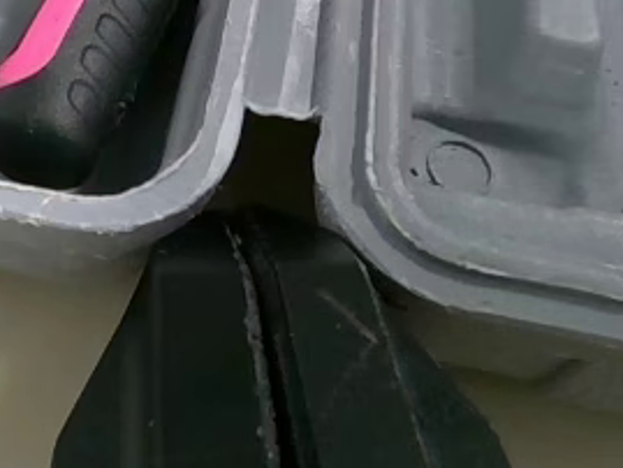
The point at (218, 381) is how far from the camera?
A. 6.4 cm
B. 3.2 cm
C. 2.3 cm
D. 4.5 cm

A

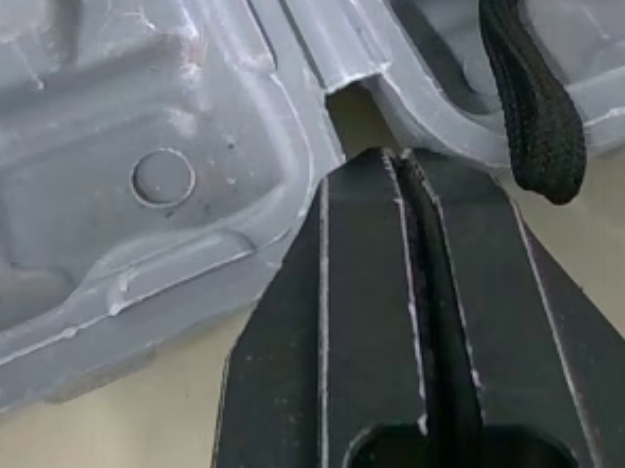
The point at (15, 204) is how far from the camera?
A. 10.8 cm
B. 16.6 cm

A

